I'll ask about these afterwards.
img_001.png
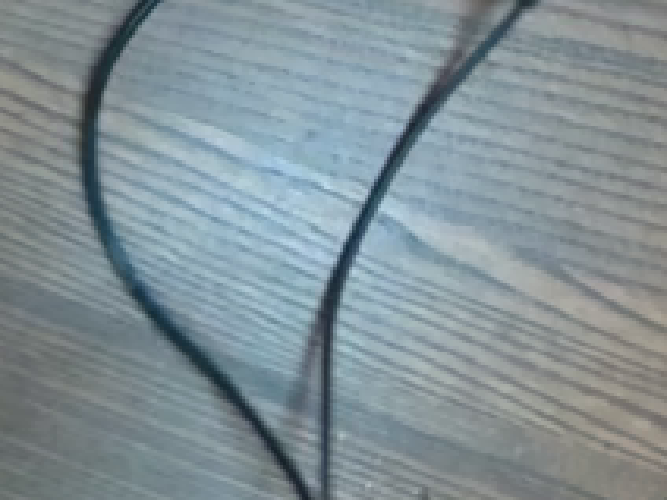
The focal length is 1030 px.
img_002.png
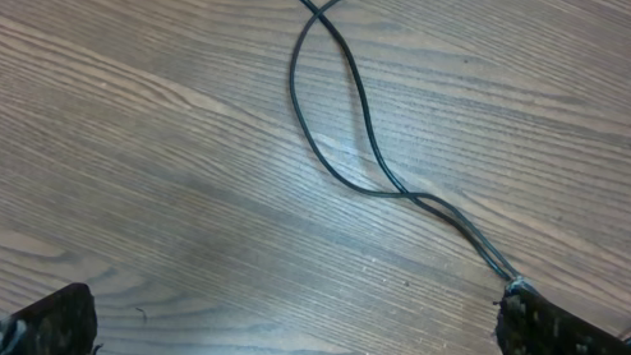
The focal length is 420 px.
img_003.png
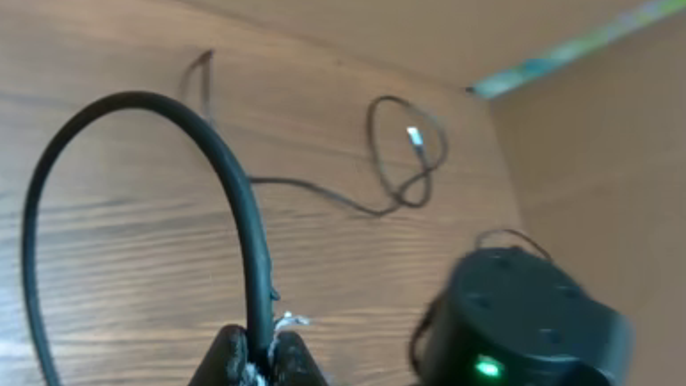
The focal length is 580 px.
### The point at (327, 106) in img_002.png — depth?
36.1 cm.

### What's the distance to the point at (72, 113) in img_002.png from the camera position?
33.4 cm.

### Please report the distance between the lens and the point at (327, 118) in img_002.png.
36.0 cm.

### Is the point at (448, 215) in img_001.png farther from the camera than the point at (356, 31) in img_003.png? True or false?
False.

